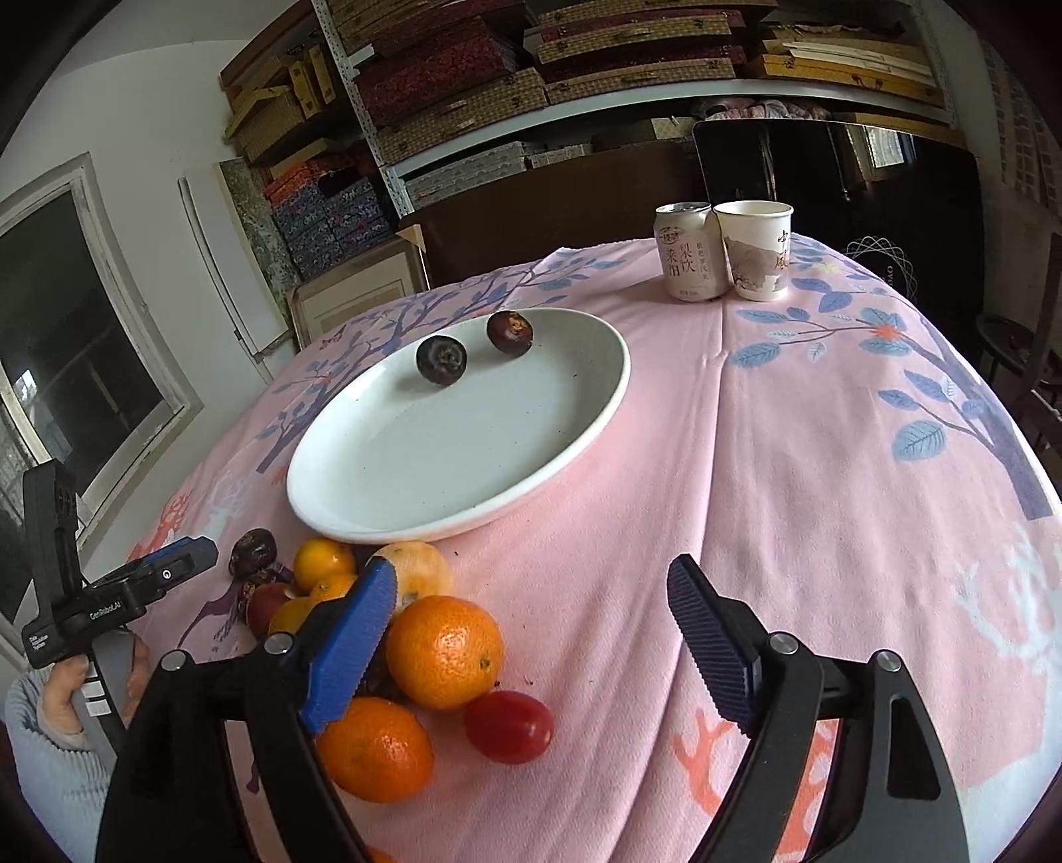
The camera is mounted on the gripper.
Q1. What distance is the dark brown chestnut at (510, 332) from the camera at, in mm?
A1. 327 millimetres

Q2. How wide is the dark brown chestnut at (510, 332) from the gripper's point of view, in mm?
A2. 43 millimetres

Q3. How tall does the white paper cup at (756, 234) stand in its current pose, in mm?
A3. 78 millimetres

